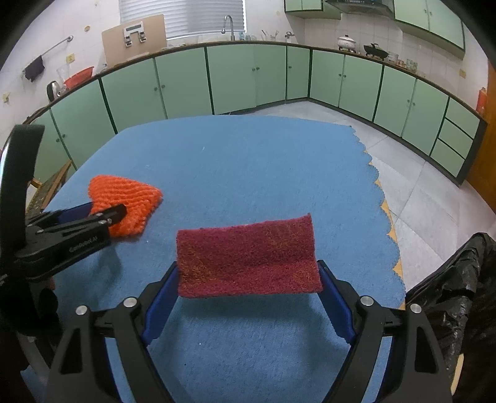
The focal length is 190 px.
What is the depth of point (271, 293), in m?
0.096
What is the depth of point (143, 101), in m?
1.134
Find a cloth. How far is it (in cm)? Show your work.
Position in the image: (267, 256)
Endpoints: (242, 225), (250, 293)
Size in the image = √((250 − 242)² + (293 − 225)²) = 68 px
True size ≈ 3.9 cm
Distance = focal length × true size / size in the image = 190 × 3.9 / 68 = 10.9 cm
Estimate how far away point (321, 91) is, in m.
1.895
